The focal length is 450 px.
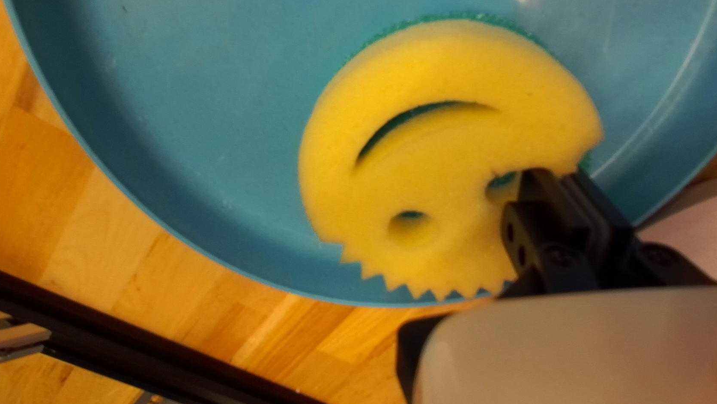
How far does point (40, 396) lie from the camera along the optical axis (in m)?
0.28

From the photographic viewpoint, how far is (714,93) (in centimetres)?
16.5

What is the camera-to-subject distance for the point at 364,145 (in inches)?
5.61

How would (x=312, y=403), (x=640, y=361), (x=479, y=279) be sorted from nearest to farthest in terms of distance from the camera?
1. (x=640, y=361)
2. (x=479, y=279)
3. (x=312, y=403)

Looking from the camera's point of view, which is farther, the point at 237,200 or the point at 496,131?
the point at 237,200

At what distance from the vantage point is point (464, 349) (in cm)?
7.1

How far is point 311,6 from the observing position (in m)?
0.16

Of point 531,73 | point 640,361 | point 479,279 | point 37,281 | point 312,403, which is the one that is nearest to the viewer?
point 640,361

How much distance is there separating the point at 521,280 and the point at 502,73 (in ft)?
0.19

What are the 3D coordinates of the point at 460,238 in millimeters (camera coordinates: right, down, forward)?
(37, 13, 162)

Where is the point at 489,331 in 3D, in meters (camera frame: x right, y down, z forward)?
(0.021, 0.021, 0.073)

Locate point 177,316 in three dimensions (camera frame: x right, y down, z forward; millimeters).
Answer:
(-98, 62, 247)

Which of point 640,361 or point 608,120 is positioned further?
point 608,120

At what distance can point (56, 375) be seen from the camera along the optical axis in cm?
27.1

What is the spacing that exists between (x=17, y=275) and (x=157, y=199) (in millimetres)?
107

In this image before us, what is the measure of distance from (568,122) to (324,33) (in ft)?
0.29

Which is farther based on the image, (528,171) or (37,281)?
(37,281)

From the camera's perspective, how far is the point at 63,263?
22.5 centimetres

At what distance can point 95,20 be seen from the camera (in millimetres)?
159

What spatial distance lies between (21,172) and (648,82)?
261 mm

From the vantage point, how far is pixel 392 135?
14.4 cm

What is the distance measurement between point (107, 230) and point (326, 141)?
0.13 metres

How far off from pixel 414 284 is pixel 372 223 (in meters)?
0.04
